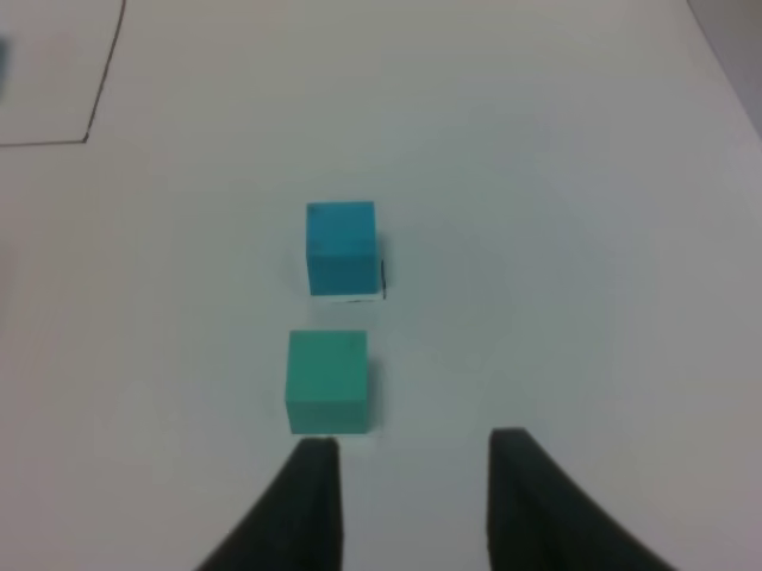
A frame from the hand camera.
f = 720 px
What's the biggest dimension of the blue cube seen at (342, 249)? ~5.5 centimeters.
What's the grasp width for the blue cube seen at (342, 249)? ~3.9 centimeters.
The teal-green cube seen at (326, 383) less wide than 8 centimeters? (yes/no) Yes.
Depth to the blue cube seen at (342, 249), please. ~40.9 centimeters.
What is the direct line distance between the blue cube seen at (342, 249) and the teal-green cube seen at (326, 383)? ~8.5 centimeters.
